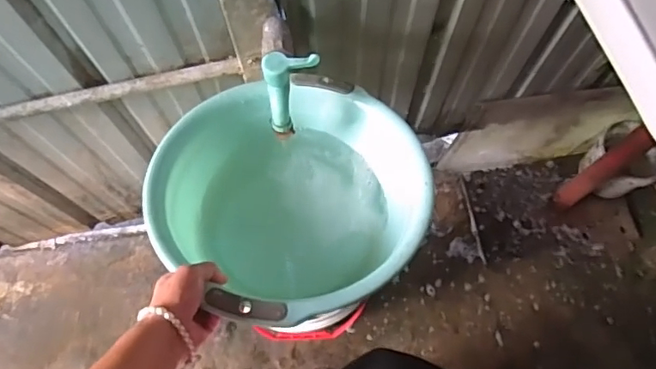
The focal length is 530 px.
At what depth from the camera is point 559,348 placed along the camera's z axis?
4.127ft

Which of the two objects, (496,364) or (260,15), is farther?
(496,364)

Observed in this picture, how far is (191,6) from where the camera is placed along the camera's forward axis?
0.665m

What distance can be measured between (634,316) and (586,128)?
478 millimetres

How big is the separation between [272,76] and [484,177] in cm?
97.3

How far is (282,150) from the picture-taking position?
28.44 inches

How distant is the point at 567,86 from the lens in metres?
1.171

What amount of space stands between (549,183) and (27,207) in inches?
49.23

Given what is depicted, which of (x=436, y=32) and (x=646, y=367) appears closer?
(x=436, y=32)

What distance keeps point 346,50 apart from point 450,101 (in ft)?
1.212

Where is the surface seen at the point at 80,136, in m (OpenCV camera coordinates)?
(-0.417, -0.082, 0.888)

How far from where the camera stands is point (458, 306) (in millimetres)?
1294

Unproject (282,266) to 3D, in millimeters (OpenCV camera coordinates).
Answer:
(-60, 107, 691)

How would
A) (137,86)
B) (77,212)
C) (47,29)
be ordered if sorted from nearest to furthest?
1. (47,29)
2. (137,86)
3. (77,212)

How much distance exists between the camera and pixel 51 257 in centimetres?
135.0

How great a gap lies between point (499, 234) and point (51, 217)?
1065 mm

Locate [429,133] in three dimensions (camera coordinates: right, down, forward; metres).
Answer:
(0.233, -0.117, 1.209)

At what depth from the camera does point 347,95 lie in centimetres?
68.7

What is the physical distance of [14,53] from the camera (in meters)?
0.667

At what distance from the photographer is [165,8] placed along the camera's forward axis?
0.653 metres

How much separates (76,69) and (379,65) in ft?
1.500

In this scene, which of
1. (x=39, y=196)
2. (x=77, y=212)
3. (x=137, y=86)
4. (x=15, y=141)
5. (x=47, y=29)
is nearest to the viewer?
(x=47, y=29)

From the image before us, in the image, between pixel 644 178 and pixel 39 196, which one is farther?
pixel 644 178
